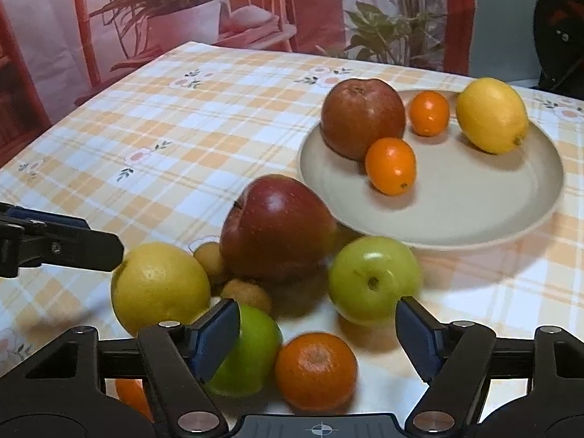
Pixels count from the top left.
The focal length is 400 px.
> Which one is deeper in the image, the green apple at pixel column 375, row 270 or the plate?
plate
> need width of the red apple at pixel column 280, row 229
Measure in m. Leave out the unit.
0.062
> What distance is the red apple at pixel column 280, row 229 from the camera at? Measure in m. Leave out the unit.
0.196
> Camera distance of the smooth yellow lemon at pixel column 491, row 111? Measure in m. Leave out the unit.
0.273
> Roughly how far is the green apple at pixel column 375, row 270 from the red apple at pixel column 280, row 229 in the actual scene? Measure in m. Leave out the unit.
0.050
